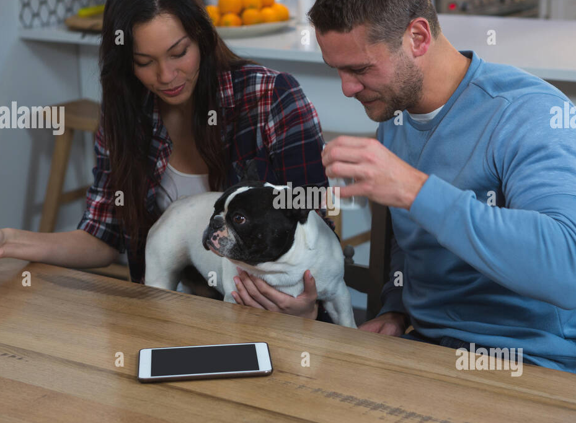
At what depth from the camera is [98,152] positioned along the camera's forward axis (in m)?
1.70

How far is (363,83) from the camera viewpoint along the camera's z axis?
123 cm

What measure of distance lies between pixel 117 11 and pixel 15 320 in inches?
26.1

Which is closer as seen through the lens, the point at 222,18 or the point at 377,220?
the point at 377,220

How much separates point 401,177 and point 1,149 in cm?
235

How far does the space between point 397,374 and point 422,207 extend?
0.71ft

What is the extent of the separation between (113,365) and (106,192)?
2.33 feet

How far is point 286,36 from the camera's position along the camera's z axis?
2832 millimetres

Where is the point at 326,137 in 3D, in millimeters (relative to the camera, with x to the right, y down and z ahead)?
(122, -235, 2554)

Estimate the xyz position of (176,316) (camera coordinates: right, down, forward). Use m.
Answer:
(-0.16, 0.15, 1.17)

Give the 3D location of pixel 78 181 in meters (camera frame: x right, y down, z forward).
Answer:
(-0.87, -0.13, 3.37)

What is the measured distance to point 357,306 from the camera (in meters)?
2.86

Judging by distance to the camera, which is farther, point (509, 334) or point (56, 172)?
point (56, 172)

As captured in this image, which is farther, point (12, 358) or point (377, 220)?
point (377, 220)

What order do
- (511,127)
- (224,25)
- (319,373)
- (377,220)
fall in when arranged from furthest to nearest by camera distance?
(224,25) → (377,220) → (511,127) → (319,373)

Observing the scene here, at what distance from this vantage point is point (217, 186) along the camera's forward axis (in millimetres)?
1712

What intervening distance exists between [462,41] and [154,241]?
1407mm

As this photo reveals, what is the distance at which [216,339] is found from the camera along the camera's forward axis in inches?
42.8

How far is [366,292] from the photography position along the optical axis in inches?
62.9

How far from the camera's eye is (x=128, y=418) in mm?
884

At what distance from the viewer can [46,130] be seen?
3209mm

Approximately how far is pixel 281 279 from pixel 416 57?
43 centimetres

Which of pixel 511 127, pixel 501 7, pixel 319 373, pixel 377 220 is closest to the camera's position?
pixel 319 373
